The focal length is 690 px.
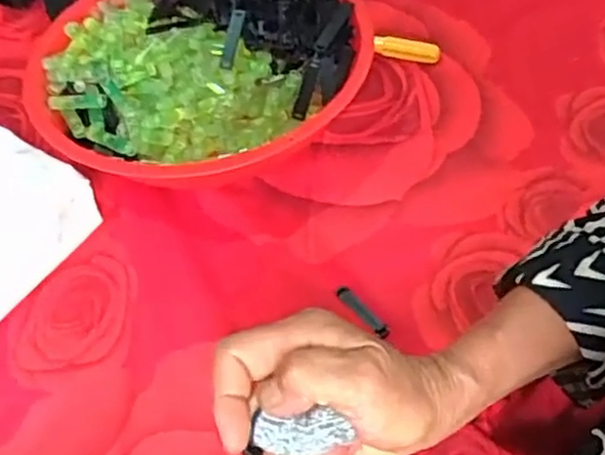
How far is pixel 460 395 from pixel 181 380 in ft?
0.576

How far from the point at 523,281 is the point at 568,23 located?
349 millimetres

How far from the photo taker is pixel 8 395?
0.431 meters

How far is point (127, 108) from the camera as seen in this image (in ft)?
1.676

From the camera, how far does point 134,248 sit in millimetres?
488

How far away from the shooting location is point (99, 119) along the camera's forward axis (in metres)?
0.506

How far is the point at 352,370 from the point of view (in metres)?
0.291

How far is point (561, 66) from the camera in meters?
0.587

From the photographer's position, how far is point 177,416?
405mm

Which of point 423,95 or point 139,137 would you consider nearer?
point 139,137

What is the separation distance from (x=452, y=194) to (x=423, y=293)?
0.296 feet

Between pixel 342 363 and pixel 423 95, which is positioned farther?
pixel 423 95

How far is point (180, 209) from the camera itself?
0.495 m

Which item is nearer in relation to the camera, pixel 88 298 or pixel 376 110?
pixel 88 298

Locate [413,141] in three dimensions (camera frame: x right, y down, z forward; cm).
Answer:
(8.5, -6.6, 53.0)

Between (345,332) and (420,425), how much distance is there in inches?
2.03

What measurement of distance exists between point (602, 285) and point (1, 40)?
1.944 feet

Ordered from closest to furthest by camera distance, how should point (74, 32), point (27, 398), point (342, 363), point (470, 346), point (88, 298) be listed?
point (342, 363) < point (470, 346) < point (27, 398) < point (88, 298) < point (74, 32)

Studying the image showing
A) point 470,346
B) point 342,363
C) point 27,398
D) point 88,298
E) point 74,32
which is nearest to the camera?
point 342,363

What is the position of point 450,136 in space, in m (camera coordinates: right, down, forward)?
(0.115, -0.071, 0.536)

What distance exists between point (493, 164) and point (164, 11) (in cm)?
29.1

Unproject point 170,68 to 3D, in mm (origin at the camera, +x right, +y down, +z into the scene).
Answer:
(-100, -120, 526)

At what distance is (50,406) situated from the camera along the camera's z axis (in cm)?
42.3
